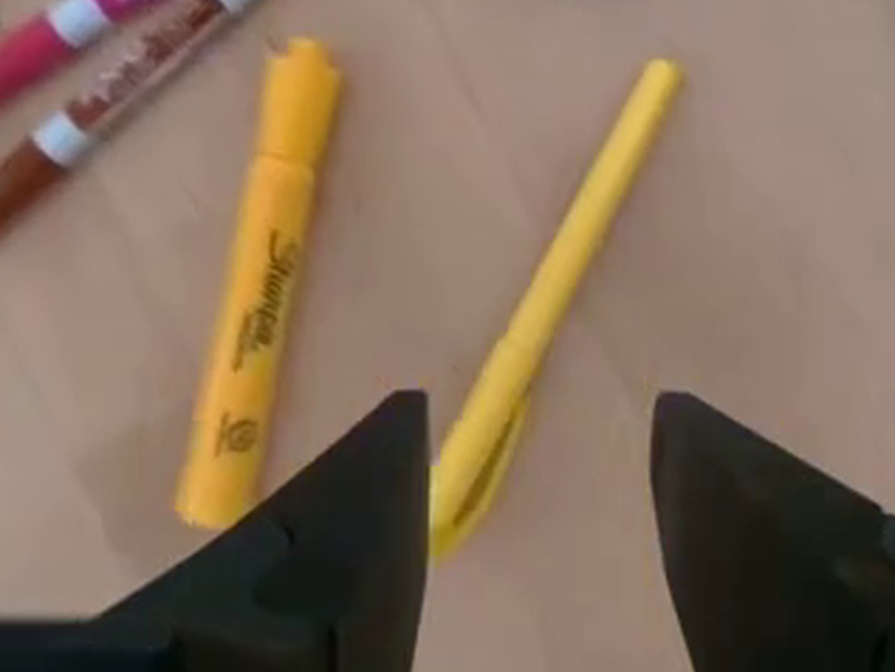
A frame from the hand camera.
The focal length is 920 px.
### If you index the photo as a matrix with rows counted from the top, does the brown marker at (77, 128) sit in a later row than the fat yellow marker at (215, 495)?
No

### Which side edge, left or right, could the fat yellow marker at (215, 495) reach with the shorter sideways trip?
Left

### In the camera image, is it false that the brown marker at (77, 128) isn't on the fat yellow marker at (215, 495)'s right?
No

